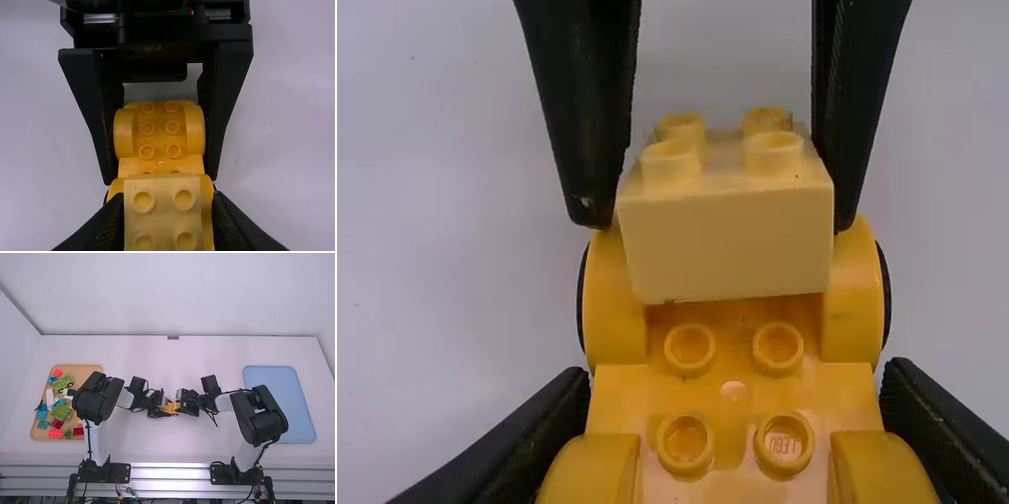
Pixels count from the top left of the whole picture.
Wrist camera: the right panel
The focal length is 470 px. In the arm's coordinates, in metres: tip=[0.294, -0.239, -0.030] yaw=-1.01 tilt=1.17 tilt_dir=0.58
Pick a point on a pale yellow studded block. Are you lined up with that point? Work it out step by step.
Pale yellow studded block: at (729, 234)
Going straight down, the gripper lands at: (734, 390)
Offset right in the image ≈ 0.001 m
Offset up in the image ≈ 0.011 m
Image right, in the arm's axes = (cos(yaw), sin(yaw)) = (cos(-1.01), sin(-1.01)) = (0.532, -0.847)
Image up, in the arm's axes = (-sin(yaw), cos(yaw)) = (0.847, 0.532)
Move = offset right * image right + offset up * image up = 0.001 * (0.532, -0.847) + 0.011 * (0.847, 0.532) = (0.010, 0.005) m
Goal = tip + move = (0.294, -0.239) + (0.010, 0.005) = (0.304, -0.234) m
Length of the move = sqrt(0.010^2 + 0.005^2) = 0.011 m
Lined up (within 0.02 m)? 0.011 < 0.02, so yes
